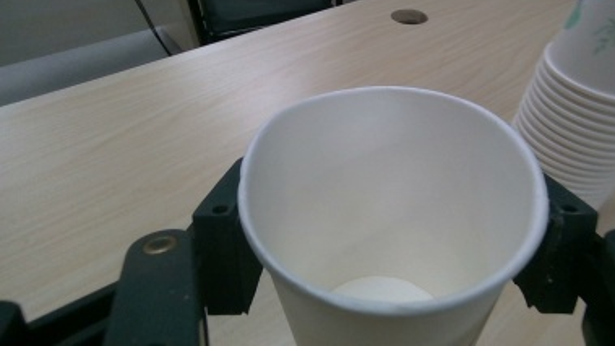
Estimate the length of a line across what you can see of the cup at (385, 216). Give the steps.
Physical size ≈ 5.7 cm
Edges: (240, 216), (546, 216)
Size in pixels = 546 − 240 = 306 px
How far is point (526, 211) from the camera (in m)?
0.069
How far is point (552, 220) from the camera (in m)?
0.069
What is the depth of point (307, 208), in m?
0.099
